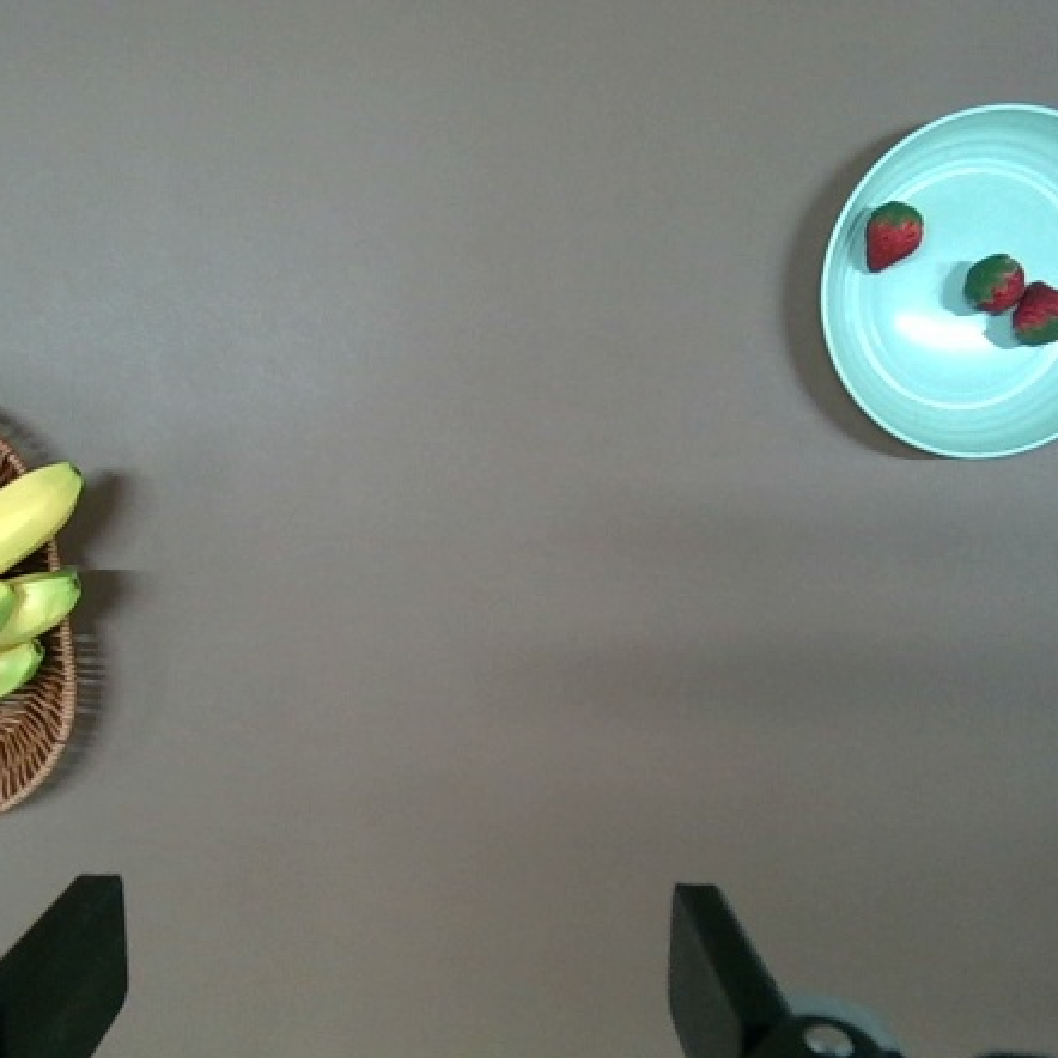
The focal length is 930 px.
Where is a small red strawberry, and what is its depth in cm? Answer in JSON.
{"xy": [894, 228], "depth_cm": 52.2}
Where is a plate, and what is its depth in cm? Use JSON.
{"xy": [1028, 180], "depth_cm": 54.0}
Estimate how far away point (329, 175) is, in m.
0.550
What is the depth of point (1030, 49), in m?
0.535
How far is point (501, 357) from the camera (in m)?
0.568
